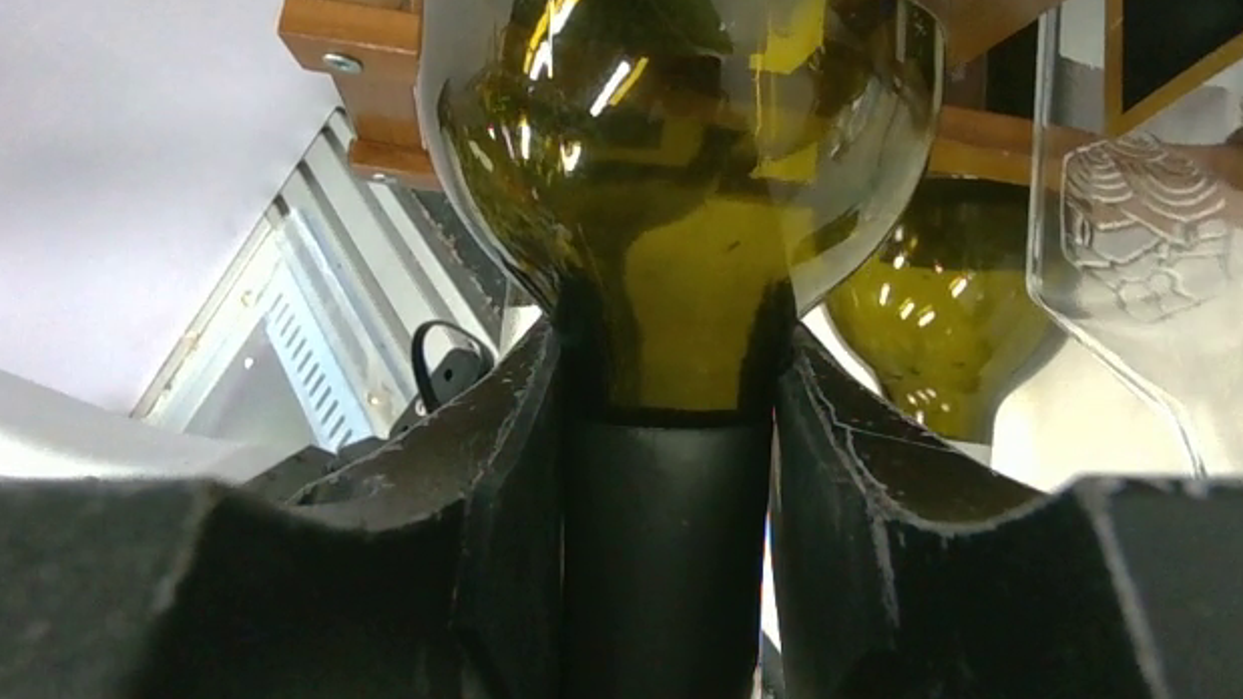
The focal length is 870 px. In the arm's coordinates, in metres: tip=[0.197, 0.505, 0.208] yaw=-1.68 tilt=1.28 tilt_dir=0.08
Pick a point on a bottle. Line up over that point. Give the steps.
Bottle: at (677, 91)
Spot straight below the gripper: (673, 323)
Error right in the picture ≈ 0.033 m
Error up in the picture ≈ 0.013 m
Picture right, in the arm's axes = (cos(yaw), sin(yaw)) = (cos(-1.68), sin(-1.68)) = (-0.109, -0.994)
Picture up, in the arm's axes = (-sin(yaw), cos(yaw)) = (0.994, -0.109)
Move = error right × picture right + error up × picture up = 0.033 × (-0.109, -0.994) + 0.013 × (0.994, -0.109) = (0.009, -0.034) m
Goal = tip + move = (0.197, 0.505) + (0.009, -0.034) = (0.206, 0.471) m
Distance to move = √(0.009² + (-0.034)²) = 0.035 m
Lined up already (within 0.02 m)? 0.035 ≥ 0.02, so no
